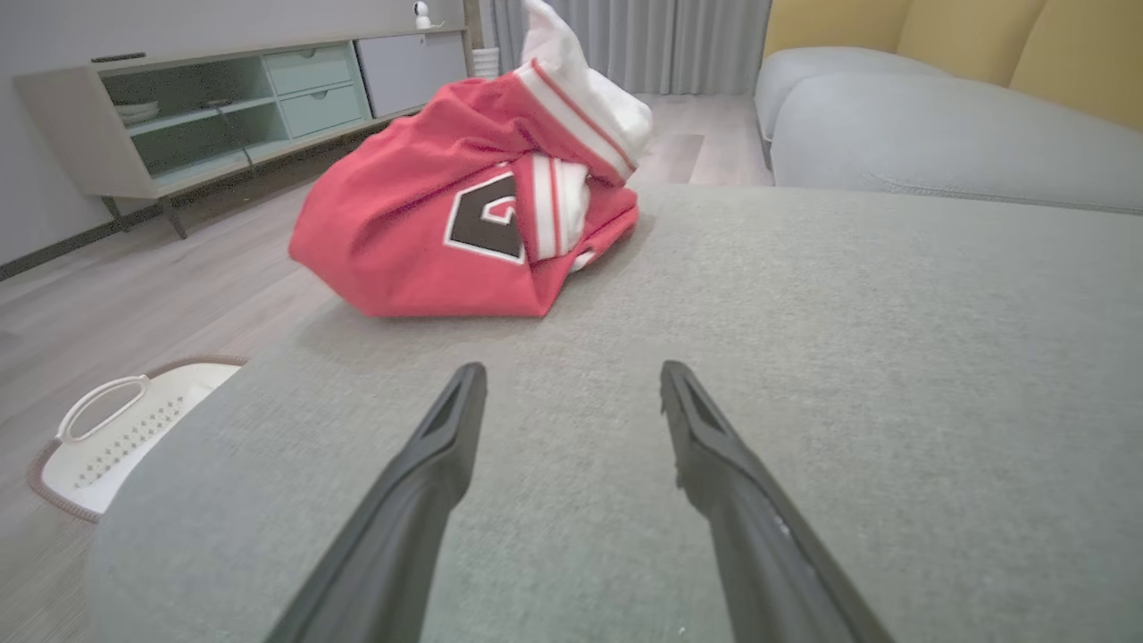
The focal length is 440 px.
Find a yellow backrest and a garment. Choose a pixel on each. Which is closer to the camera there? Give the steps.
Yellow backrest: pixel (962, 34), depth ≈ 144.1 cm
Garment: pixel (474, 204), depth ≈ 23.6 cm
Depths: 23.6 < 144.1
Answer: garment
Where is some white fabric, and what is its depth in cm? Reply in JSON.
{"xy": [882, 132], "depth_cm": 67.0}
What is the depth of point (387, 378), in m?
0.224
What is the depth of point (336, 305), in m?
0.287
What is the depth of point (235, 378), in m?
0.243
